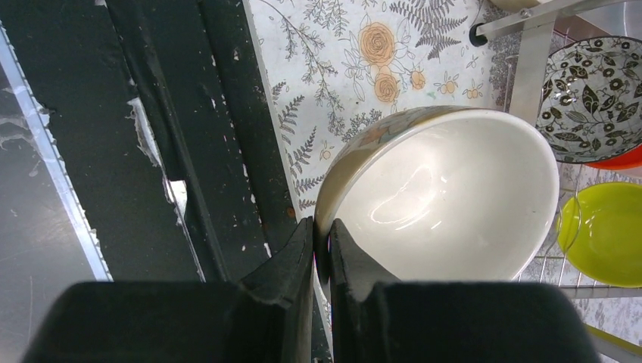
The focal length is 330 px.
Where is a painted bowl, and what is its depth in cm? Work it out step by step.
Pixel: (589, 122)
Edges: (589, 39), (589, 162)
Span in the image = 162 - 39 = 123 px
Actual span ≈ 11.4 cm
Depth = focal length × actual span / span in the image = 330 × 11.4 / 123 = 30.6 cm
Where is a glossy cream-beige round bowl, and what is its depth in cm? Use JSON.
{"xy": [440, 188], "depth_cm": 18.2}
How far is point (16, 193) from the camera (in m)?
0.21
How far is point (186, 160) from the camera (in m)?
0.25
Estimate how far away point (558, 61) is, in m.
0.32
